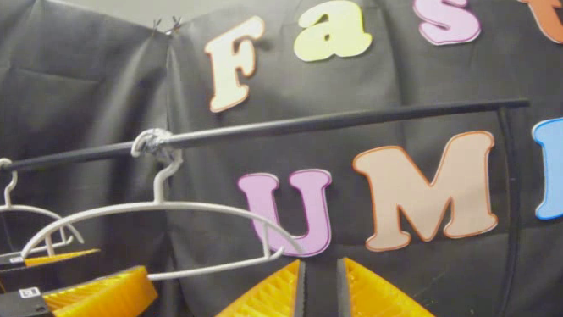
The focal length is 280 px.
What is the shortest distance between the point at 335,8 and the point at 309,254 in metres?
0.861

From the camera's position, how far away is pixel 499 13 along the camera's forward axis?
0.501 meters

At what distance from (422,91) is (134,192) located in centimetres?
91.8

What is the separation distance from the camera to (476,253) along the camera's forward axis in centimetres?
51.4

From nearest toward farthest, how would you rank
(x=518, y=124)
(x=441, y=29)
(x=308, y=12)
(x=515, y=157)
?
(x=515, y=157) < (x=518, y=124) < (x=441, y=29) < (x=308, y=12)

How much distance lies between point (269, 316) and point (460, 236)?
0.648 metres

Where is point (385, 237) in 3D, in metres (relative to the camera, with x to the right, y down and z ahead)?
(0.255, 0.229, 0.617)

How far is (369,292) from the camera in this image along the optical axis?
100 mm

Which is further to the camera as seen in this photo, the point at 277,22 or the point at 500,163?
the point at 277,22

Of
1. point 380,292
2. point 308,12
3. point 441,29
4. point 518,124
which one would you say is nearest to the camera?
point 380,292

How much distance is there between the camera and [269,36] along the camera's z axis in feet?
2.752

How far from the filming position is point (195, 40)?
1.017 m

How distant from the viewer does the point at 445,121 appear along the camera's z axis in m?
0.565

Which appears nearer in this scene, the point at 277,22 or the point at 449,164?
the point at 449,164

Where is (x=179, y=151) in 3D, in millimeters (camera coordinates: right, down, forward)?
(-122, -9, 306)

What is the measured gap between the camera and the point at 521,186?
18.44 inches

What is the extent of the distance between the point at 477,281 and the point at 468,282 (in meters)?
0.027

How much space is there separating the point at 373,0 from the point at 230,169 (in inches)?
30.46

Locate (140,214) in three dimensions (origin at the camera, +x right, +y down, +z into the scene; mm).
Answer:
(-475, 210, 804)

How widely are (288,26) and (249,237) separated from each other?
0.782 meters

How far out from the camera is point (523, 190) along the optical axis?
18.26 inches

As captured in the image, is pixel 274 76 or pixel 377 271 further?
pixel 274 76

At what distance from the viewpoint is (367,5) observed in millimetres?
703
